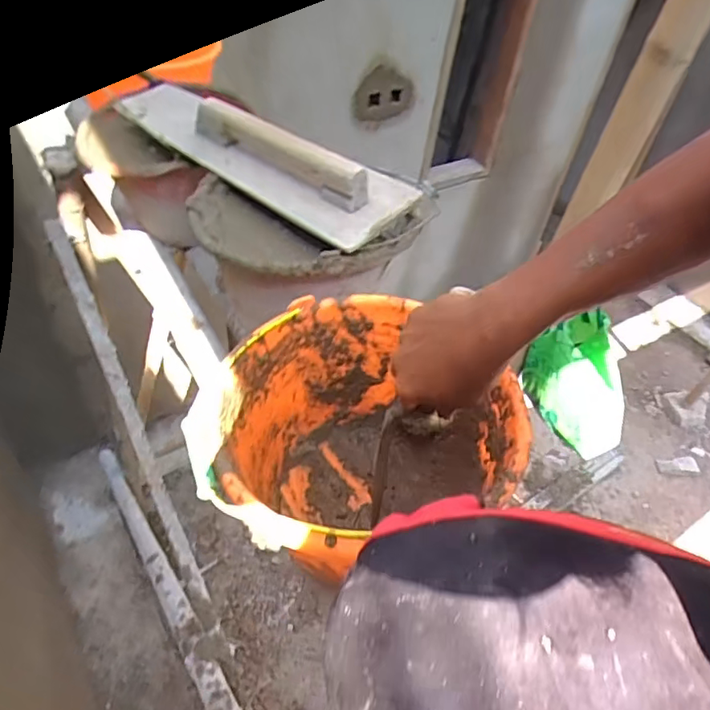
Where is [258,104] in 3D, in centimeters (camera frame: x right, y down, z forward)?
(-41.4, -107.1, 238.6)

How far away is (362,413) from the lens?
2.380ft

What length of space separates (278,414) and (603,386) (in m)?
0.72

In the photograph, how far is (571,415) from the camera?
113.1 cm

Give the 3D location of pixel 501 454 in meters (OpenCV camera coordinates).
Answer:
(0.141, 0.095, 0.535)

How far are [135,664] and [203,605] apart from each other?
1.07 meters

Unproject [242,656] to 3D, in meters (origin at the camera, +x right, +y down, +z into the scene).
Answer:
(-0.419, 1.120, 2.070)

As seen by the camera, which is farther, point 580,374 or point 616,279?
point 580,374

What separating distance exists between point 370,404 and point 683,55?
61.9 cm

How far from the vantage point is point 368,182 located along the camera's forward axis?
726 mm

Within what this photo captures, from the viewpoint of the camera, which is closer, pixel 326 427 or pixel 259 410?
pixel 259 410

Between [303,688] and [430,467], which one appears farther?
[303,688]

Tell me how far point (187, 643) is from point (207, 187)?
3.262 ft

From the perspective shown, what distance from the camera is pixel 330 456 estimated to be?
27.94 inches

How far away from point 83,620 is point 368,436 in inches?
75.34

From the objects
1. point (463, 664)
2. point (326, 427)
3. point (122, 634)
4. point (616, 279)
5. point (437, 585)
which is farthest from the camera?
point (122, 634)

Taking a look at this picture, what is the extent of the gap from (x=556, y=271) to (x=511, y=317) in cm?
4.6

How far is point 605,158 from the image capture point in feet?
2.71

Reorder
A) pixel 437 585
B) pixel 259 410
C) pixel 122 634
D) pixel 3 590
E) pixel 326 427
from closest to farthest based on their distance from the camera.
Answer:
pixel 437 585 < pixel 259 410 < pixel 326 427 < pixel 3 590 < pixel 122 634

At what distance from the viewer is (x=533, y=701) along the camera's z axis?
17.6 centimetres

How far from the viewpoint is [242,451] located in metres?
0.59

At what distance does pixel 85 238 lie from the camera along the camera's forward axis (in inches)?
54.98

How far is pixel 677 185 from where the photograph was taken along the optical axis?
1.191 ft
